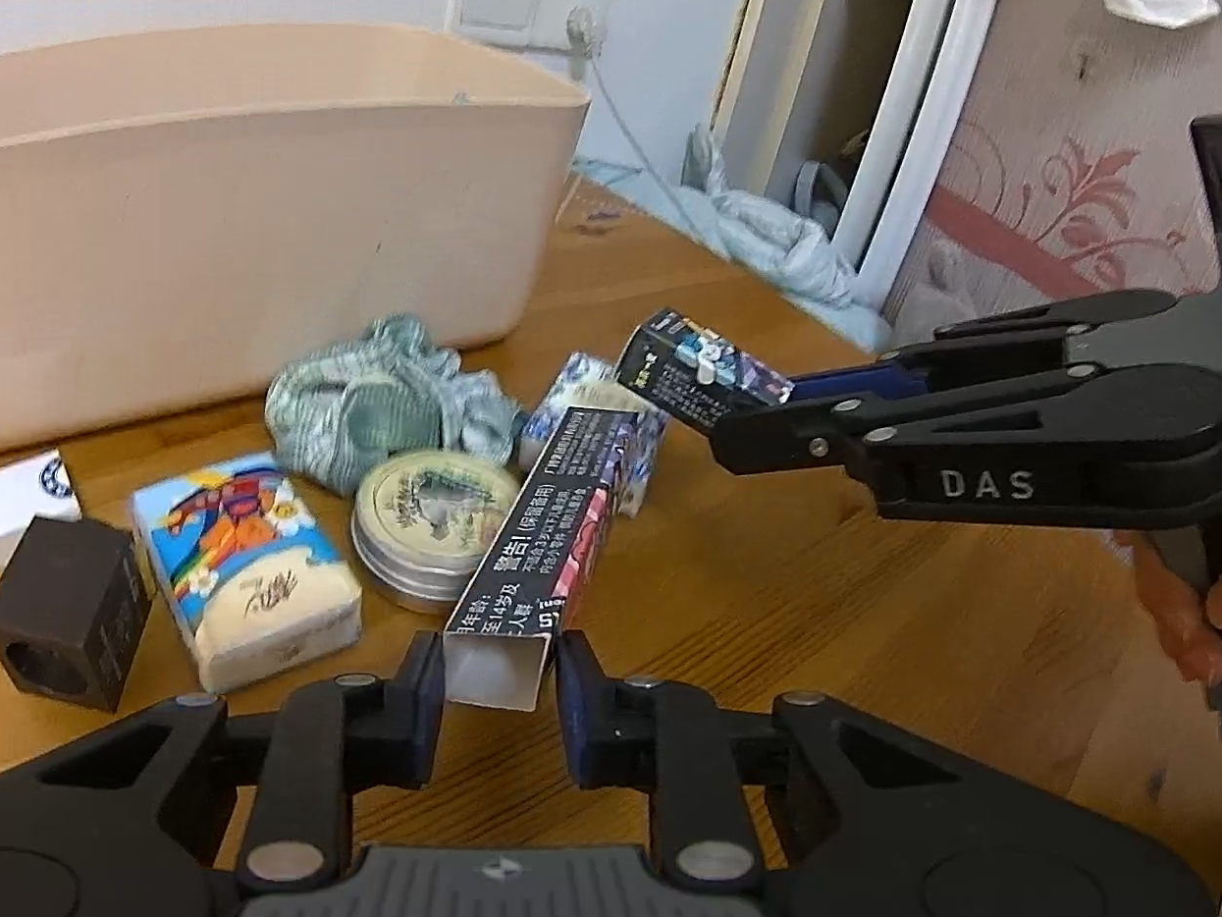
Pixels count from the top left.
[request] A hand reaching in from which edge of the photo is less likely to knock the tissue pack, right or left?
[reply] Right
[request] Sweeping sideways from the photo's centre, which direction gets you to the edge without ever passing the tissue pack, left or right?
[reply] Right
